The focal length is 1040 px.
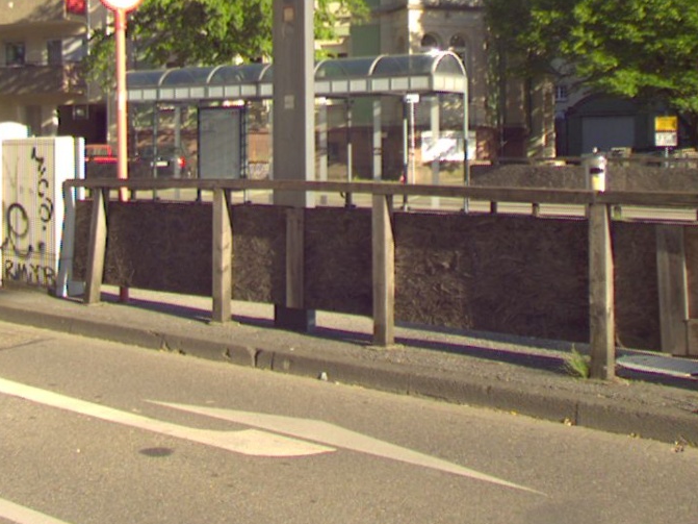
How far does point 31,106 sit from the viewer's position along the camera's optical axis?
41.3 metres

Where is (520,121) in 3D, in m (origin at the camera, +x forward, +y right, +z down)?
(40.64, 6.56, -5.30)

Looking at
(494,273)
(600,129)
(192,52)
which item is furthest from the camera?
(600,129)

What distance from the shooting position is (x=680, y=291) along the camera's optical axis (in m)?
5.66

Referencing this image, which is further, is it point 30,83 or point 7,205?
point 30,83

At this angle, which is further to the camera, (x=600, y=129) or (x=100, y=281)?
(x=600, y=129)

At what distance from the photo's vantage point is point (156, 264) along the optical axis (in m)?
7.98

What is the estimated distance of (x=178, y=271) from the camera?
783 cm

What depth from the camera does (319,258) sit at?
276 inches

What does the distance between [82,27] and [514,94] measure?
17.2 m

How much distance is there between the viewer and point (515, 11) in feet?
108

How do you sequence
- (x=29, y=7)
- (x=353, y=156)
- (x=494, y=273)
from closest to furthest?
(x=494, y=273)
(x=353, y=156)
(x=29, y=7)

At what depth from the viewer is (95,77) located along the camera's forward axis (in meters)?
40.0

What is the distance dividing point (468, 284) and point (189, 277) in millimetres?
2317

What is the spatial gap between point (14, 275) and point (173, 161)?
74.8 feet

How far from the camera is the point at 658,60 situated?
3657 centimetres

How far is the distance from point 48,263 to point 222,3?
859 inches

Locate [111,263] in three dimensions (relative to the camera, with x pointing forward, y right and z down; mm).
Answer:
(8353, -1934, 13)

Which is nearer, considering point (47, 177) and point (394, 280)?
point (394, 280)

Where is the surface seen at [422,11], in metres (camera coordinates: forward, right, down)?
(34.10, 2.42, -8.03)

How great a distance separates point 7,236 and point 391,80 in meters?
11.1

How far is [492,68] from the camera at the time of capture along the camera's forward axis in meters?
40.2

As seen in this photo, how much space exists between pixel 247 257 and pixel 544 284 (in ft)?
7.43
